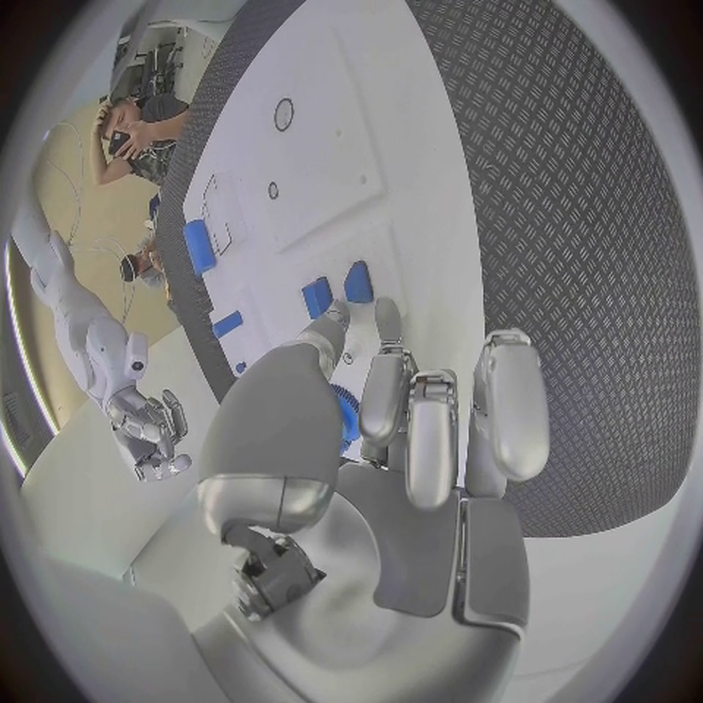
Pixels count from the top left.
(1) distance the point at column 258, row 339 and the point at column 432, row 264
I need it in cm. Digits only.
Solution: 20.6
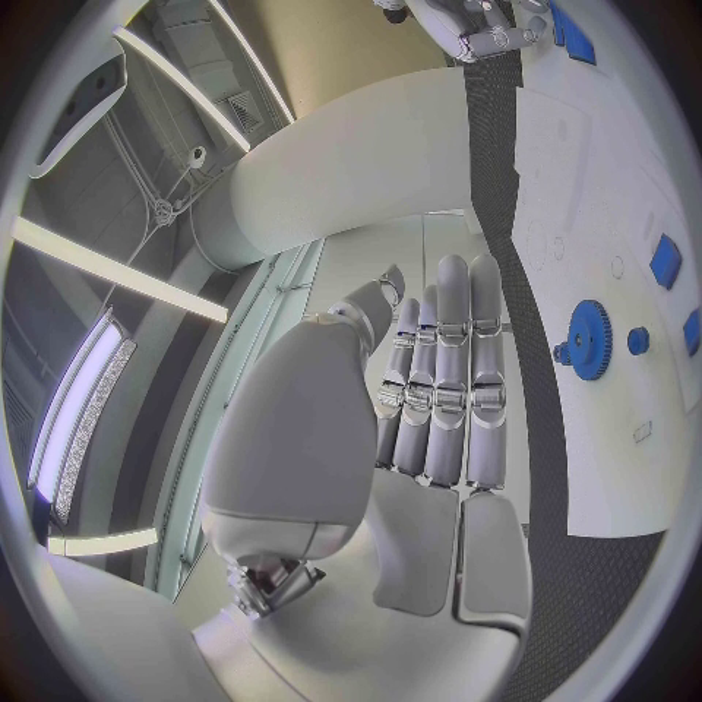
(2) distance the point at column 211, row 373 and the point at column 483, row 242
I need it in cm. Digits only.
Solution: 194.3
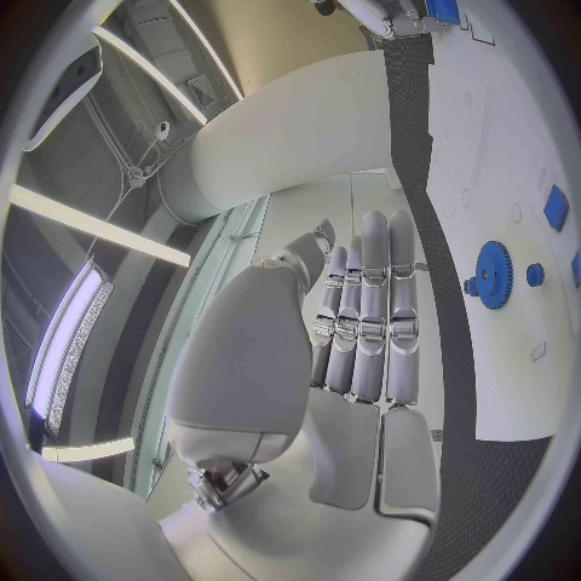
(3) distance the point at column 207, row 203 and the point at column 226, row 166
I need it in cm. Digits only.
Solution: 42.2
